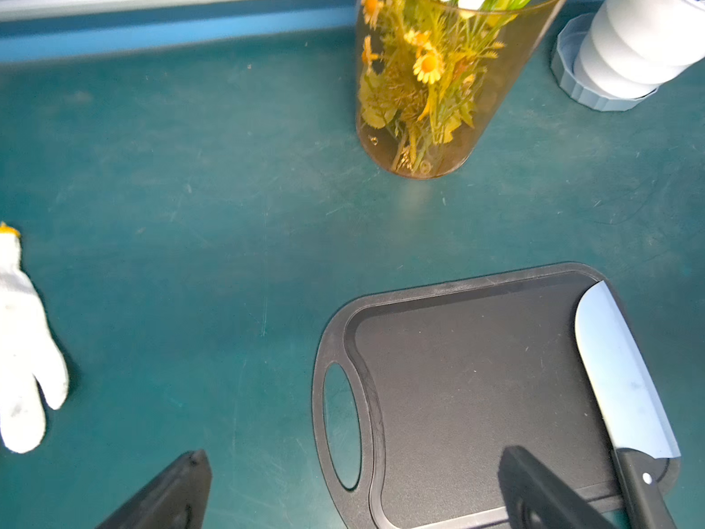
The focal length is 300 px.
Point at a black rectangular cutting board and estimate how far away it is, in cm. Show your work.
Position in the image: (458, 357)
Edges: (313, 412), (592, 390)
Size in the image = √((592 - 313)² + (412 - 390)²) = 280 px
Actual size ≈ 25.7 cm
Distance from the camera = focal length · actual size / size in the image = 300 · 25.7 / 280 = 27.5 cm
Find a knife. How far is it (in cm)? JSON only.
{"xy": [629, 402], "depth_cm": 27.4}
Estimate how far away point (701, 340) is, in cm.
29.7
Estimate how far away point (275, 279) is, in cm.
29.7
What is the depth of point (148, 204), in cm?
31.5
